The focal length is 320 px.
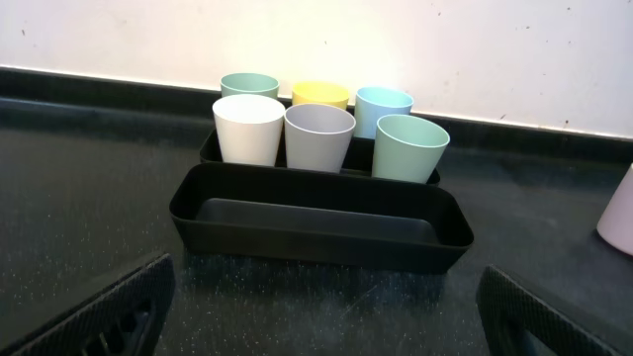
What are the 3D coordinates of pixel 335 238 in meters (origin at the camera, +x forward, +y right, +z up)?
(0.264, 0.022, -0.049)

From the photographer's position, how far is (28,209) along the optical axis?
0.311 metres

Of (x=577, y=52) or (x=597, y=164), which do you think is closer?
(x=577, y=52)

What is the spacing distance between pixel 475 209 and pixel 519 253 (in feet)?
0.232

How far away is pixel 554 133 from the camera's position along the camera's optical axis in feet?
1.597

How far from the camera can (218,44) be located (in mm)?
454

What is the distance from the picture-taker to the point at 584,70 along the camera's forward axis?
0.449 metres

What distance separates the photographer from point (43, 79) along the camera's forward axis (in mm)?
484

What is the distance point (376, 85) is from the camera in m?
0.470

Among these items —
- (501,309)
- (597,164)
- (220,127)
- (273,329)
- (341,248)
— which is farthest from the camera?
(597,164)

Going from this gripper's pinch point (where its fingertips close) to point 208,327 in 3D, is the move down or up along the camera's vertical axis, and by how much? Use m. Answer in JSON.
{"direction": "down", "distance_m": 0.072}

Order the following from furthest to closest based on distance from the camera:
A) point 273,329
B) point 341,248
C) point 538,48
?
1. point 538,48
2. point 341,248
3. point 273,329

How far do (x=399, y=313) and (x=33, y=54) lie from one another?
61.3 cm

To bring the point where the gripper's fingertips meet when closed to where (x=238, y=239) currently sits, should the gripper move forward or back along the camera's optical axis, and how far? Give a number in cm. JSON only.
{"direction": "forward", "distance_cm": 17.4}

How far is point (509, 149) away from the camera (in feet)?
1.647

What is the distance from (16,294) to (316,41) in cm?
41.3

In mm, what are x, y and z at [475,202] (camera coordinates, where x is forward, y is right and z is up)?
(394, 205, -29)

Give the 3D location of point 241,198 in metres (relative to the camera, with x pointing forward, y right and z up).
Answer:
(0.343, -0.072, -0.021)

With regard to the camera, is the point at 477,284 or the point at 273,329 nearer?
the point at 273,329

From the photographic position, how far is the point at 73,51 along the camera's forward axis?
0.473 metres

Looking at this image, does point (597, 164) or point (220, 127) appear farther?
point (597, 164)

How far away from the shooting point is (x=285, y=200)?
0.344 m

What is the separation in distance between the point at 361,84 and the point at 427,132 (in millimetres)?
151

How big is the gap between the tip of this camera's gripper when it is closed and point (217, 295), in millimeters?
182

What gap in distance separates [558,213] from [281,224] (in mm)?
345

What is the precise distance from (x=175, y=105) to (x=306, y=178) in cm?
28.7

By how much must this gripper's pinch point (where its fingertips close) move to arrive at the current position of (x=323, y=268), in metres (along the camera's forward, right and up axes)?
(0.190, 0.013, -0.044)
